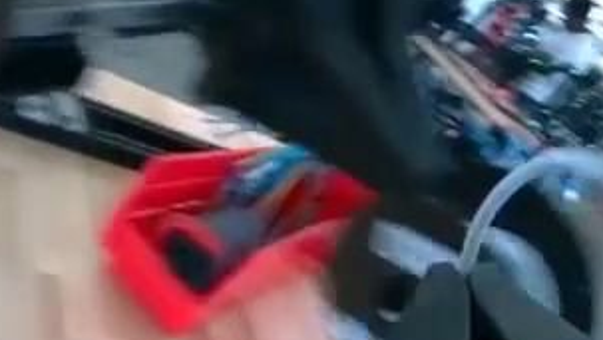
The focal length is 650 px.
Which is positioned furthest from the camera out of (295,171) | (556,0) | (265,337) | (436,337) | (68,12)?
(556,0)

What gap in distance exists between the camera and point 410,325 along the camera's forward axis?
7.8 centimetres

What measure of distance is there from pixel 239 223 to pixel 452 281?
1.427ft

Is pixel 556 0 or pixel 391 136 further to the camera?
pixel 556 0

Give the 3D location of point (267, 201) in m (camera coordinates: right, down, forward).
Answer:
(-0.027, 0.028, 0.585)

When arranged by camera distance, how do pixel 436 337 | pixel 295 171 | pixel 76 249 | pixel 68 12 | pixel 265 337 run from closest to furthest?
pixel 436 337, pixel 68 12, pixel 76 249, pixel 265 337, pixel 295 171

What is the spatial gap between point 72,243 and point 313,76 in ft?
1.221

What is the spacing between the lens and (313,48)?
0.595 ft

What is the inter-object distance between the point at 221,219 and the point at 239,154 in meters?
0.070

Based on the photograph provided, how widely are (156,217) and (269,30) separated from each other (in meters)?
0.341

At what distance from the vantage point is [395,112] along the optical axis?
0.183 meters

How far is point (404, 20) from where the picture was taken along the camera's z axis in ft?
0.595

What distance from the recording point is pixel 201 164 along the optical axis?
520 millimetres

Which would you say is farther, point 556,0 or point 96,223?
point 556,0

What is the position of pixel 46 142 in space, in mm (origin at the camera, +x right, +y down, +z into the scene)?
(-212, -23, 586)

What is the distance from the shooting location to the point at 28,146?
0.568 m

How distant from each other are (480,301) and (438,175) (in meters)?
0.101

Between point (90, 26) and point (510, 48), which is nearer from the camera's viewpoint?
point (90, 26)

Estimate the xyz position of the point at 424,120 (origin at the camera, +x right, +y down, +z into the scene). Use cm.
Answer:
(3.6, -1.4, 18.5)

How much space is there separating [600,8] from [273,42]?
4363 mm

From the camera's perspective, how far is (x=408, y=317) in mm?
80

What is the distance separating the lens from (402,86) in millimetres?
184

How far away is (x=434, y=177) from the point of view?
183mm
